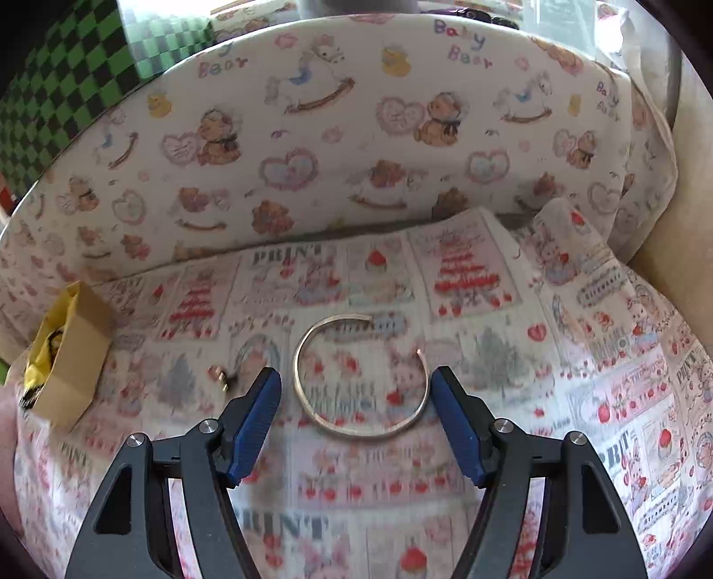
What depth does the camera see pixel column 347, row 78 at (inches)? 4.3 inches.
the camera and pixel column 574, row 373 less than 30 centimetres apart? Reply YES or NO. YES.
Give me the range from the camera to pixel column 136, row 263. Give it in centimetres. 19.3 centimetres.
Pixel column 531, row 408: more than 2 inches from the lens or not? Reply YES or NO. YES.
